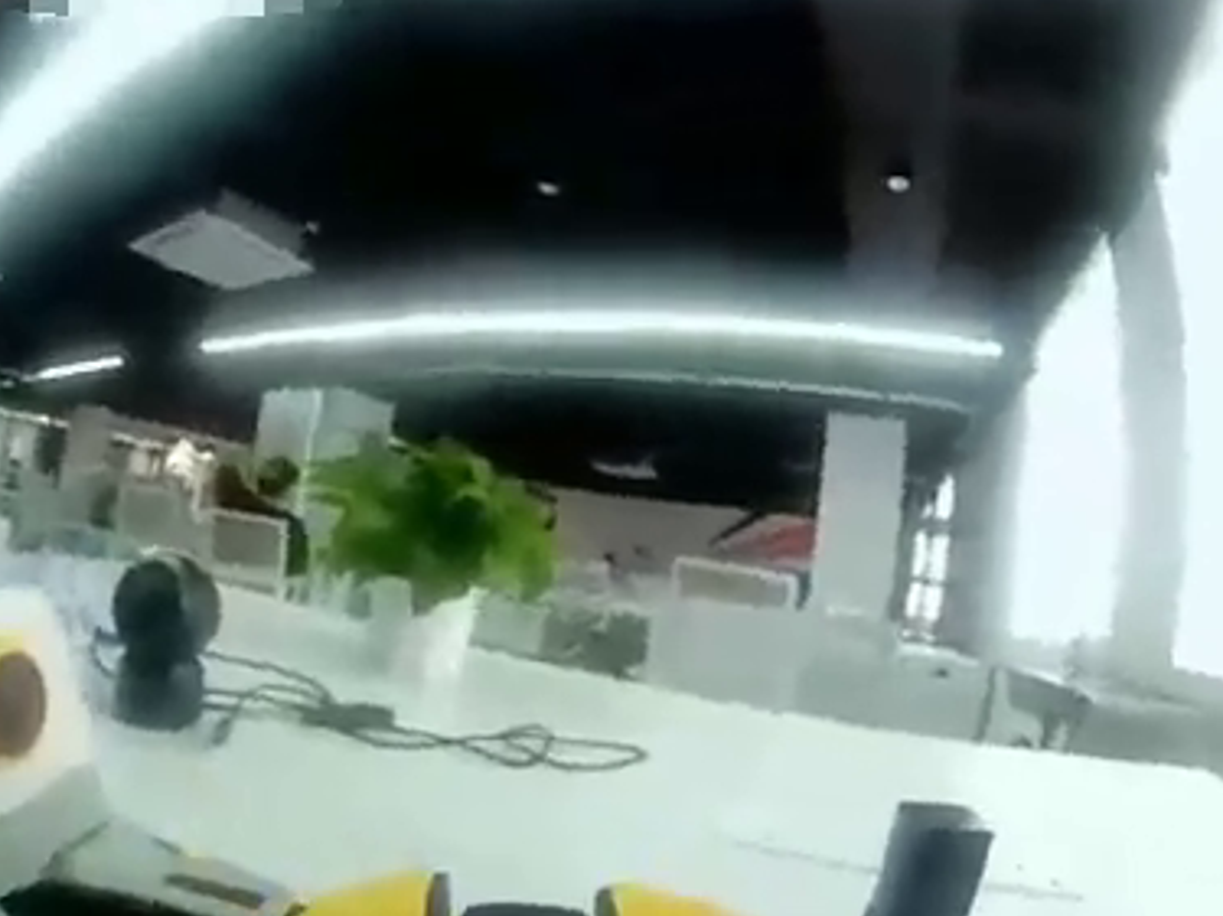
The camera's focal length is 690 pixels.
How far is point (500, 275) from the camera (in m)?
3.77
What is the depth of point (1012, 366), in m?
3.57
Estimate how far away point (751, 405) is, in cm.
492.1
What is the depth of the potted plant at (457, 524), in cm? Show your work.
Actual span ≈ 24.4 cm
Endpoints: (361, 582), (523, 486)
Span in pixels = √((523 - 361)² + (582 - 486)²) = 188 px
Depth = focal length × actual span / span in pixels = 690 × 24.4 / 188 = 89.6 cm
